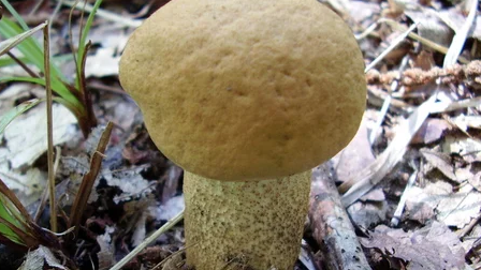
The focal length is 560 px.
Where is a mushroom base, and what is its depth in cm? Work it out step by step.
Pixel: (245, 224)
Edges: (185, 234), (306, 214)
Apparent size = √((306 - 185)² + (234 - 214)²) = 123 px
Actual size ≈ 4.3 cm
Depth = focal length · actual size / apparent size = 560 · 4.3 / 123 = 19.6 cm
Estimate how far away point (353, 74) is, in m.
0.164
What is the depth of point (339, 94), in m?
0.159
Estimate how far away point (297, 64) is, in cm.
15.4
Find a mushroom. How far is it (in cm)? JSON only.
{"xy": [246, 114], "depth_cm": 15.2}
